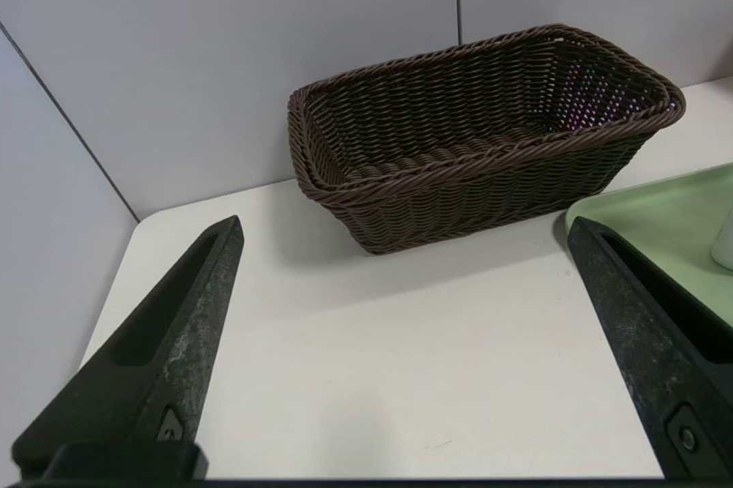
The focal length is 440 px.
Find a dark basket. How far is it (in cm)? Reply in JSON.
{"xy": [453, 141], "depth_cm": 48.6}
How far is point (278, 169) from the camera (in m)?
0.509
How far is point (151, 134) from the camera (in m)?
0.460
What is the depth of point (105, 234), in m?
0.460
